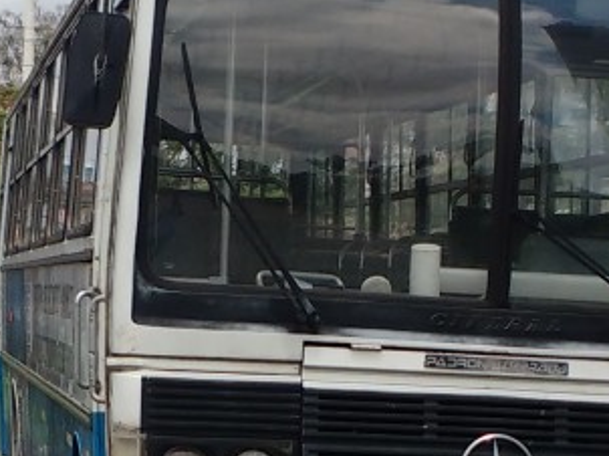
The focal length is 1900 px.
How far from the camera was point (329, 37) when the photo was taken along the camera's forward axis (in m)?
6.67

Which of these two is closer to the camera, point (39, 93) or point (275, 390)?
point (275, 390)

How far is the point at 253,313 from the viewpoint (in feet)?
21.3

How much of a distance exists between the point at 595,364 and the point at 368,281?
841 millimetres

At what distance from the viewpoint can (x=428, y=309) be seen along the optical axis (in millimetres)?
6555

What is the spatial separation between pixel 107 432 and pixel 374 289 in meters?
1.03

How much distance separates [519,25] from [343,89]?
2.16 ft

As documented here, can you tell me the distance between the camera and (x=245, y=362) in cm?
645

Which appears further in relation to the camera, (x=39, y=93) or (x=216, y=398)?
(x=39, y=93)

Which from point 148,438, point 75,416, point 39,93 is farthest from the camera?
point 39,93

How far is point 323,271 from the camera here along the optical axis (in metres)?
6.64

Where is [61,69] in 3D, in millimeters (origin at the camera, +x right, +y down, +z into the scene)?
(-1278, -835, 10153)

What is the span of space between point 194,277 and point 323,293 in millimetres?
447

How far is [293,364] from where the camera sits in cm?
645

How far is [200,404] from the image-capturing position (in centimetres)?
643

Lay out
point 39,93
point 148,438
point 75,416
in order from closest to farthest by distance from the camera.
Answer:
point 148,438, point 75,416, point 39,93

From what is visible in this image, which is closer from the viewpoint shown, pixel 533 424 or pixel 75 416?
pixel 533 424

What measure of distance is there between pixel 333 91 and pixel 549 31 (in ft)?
2.62

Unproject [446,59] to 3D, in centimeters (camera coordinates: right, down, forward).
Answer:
(50, -59, 665)

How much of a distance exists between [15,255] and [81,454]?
5.19 metres

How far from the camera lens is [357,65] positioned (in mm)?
6670

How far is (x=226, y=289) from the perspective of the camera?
6.55 metres

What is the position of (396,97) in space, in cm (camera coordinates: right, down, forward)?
(32, -46, 666)
